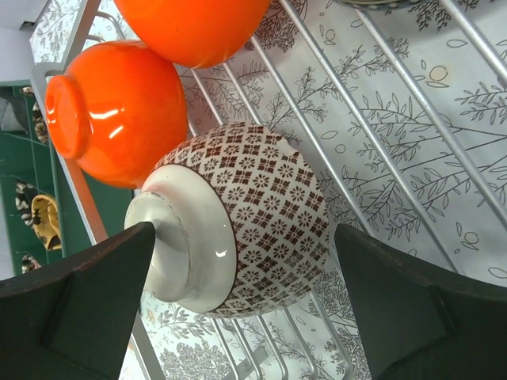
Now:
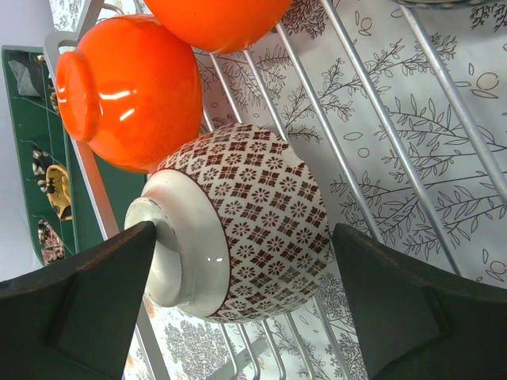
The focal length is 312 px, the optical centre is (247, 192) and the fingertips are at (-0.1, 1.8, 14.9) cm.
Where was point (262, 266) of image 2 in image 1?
[267, 249]
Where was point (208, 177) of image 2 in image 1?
[209, 167]
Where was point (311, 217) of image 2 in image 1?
[310, 201]
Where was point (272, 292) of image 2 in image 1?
[278, 277]
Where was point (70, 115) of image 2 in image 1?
[60, 135]
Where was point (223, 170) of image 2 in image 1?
[223, 160]
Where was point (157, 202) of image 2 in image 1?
[160, 194]
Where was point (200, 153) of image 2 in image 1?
[199, 147]
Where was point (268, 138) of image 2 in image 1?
[262, 132]
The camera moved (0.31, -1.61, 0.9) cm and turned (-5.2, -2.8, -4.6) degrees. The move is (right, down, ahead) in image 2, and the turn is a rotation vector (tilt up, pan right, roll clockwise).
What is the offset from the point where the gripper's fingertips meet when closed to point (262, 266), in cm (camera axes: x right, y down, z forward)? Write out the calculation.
Match in image 1: (267, 249)
Lens distortion: small
With the camera's turn undone = (267, 249) rotated by (5.2, 2.8, 4.6) degrees = (279, 222)
Parallax in y = 222 - 266 = -44 px
Pixels from centre = 222 - 192 = 30 px
Depth = (focal length · move down - pixels from centre · move ahead) / parallax = (312 · (-1.61) - 30 · 0.9) / (-44) = (-502.32 - 27) / (-44) = -529.32 / (-44) = 12.0 cm
Right of the camera = (x - centre x) · depth / focal length = (262 - 247) · 12.0 / 312 = 0.6 cm
Down from the camera = (y - centre y) · depth / focal length = (266 - 192) · 12.0 / 312 = 2.8 cm
From the fingertips = (right, down, depth) - fingertips = (0.6, 2.8, 12.0) - (-0.1, 1.8, 14.9) = (0.7, 1.0, -2.9) cm
If I closed now, would that point be between the fingertips? maybe
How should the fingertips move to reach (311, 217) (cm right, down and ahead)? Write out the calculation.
Match in image 1: (310, 201)
Lens distortion: small
With the camera's turn undone = (310, 201) rotated by (5.2, 2.8, 4.6) degrees = (326, 178)
Parallax in y = 178 - 217 = -39 px
Pixels from centre = 178 - 192 = -14 px
Depth = (focal length · move down - pixels from centre · move ahead) / parallax = (312 · (-1.61) - (-14) · 0.9) / (-39) = (-502.32 - (-12.6)) / (-39) = -489.72 / (-39) = 12.6 cm
Right of the camera = (x - centre x) · depth / focal length = (311 - 247) · 12.6 / 312 = 2.6 cm
Down from the camera = (y - centre y) · depth / focal length = (217 - 192) · 12.6 / 312 = 1.0 cm
From the fingertips = (right, down, depth) - fingertips = (2.6, 1.0, 12.6) - (-0.1, 1.8, 14.9) = (2.7, -0.8, -2.3) cm
If I closed now, would that point be between the fingertips? no
